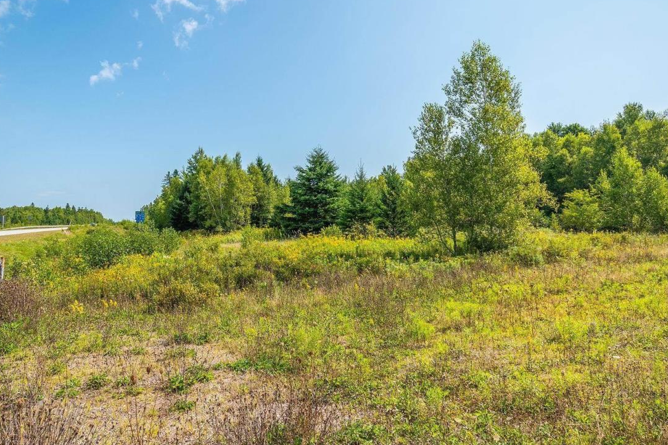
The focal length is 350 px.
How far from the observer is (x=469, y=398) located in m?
4.64

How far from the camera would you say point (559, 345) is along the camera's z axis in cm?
638

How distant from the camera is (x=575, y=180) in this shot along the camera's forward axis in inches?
1825

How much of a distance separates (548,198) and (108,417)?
58.2 ft

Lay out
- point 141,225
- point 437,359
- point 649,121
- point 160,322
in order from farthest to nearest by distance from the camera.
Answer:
point 649,121 → point 141,225 → point 160,322 → point 437,359

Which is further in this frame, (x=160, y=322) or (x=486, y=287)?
(x=486, y=287)

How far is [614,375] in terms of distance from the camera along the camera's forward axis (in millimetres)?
5223

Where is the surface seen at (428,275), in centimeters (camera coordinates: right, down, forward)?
(289, 165, 1172)

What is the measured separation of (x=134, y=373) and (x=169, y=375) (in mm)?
519

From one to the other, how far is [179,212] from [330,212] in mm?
19142

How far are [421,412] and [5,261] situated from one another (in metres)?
17.3

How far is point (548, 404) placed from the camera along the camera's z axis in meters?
4.46

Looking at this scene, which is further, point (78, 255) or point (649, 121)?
point (649, 121)

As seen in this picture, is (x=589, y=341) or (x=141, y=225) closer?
(x=589, y=341)

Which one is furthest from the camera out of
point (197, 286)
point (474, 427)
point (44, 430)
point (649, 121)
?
point (649, 121)

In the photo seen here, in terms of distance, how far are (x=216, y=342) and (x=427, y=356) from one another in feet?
12.4

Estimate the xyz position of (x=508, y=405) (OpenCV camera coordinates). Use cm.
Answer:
(196, 209, 447)

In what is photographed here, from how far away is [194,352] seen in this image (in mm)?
5897

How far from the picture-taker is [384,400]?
4.46 m

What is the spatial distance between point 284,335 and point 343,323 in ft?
4.53

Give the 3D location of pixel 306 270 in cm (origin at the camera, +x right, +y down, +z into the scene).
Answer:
(-112, 172, 1282)

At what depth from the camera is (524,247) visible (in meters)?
15.9

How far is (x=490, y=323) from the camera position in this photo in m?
7.59
